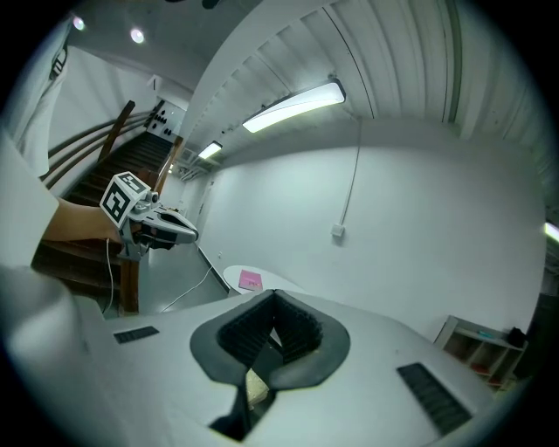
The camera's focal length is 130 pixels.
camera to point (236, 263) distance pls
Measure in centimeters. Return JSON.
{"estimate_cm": 178.5}

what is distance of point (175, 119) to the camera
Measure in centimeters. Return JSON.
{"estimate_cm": 413.0}

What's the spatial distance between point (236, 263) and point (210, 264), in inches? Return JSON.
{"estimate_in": 36.5}

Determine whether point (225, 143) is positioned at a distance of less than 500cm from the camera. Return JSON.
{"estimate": true}

